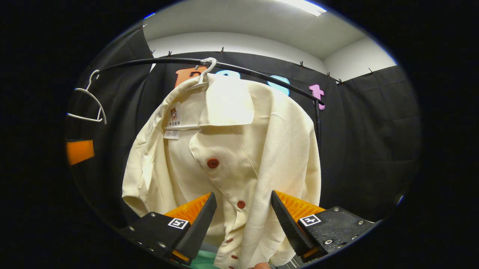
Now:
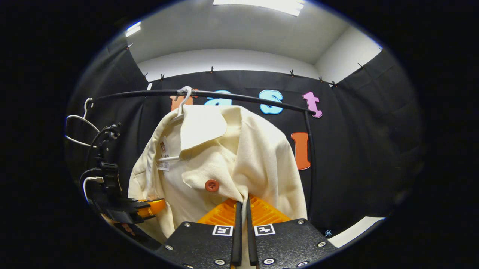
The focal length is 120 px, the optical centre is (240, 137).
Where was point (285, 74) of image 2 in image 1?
[294, 64]
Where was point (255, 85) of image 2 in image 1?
[265, 69]
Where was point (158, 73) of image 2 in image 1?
[165, 50]
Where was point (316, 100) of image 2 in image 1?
[321, 93]
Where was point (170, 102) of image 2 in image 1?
[174, 78]
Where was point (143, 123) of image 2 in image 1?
[145, 98]
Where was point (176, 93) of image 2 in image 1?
[198, 63]
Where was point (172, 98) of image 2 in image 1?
[178, 73]
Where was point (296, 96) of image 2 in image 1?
[303, 86]
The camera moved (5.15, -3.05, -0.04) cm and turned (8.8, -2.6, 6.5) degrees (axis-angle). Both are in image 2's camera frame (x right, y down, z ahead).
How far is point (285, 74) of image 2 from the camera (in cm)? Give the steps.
Same point in image 1: (294, 64)
Lens distortion: too large to triangulate
Depth ≈ 110.4 cm
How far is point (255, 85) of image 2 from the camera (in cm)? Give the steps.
Same point in image 1: (265, 69)
Lens distortion: too large to triangulate
Depth ≈ 101.0 cm
